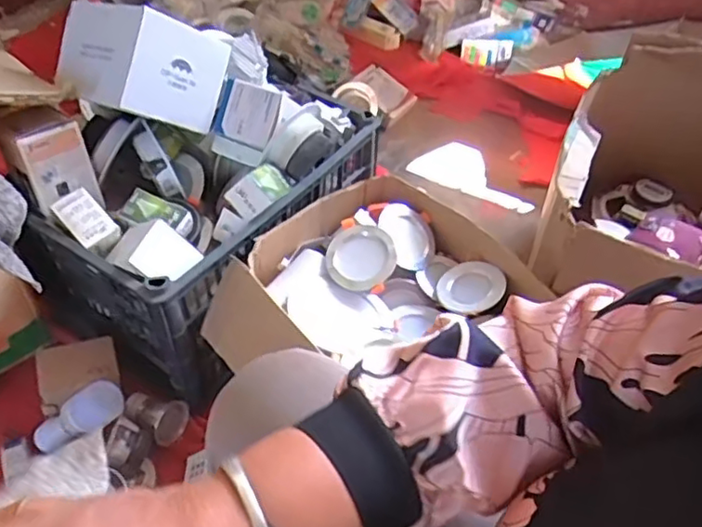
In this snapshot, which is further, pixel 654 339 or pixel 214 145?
pixel 214 145

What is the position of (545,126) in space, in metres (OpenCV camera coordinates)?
(0.462, -0.325, 1.480)

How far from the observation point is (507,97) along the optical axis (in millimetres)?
1507

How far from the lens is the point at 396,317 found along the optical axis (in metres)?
0.867

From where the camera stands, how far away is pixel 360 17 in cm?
187.4

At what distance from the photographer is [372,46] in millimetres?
1749

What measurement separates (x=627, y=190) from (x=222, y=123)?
735 mm

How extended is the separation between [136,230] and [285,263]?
204mm

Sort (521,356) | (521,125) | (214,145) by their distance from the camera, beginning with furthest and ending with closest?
1. (521,125)
2. (214,145)
3. (521,356)

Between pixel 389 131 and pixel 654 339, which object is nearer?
pixel 654 339

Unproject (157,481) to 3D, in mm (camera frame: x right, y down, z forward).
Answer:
(-280, 316, 916)

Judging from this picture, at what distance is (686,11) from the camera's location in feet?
5.198

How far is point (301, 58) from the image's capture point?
4.874ft

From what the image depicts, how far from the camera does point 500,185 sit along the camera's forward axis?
4.537 ft

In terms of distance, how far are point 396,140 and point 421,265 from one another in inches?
24.92

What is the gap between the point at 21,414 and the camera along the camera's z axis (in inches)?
38.91

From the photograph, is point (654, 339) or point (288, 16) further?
point (288, 16)

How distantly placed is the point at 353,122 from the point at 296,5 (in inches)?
30.63

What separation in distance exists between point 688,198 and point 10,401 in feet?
3.903

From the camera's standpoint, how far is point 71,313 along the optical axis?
1.058m

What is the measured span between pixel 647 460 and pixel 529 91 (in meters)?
1.361

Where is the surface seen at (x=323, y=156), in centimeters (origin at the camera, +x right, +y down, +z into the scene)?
(-4.2, -16.3, 95.8)

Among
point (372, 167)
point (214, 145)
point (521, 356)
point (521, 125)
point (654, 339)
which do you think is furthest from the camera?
point (521, 125)
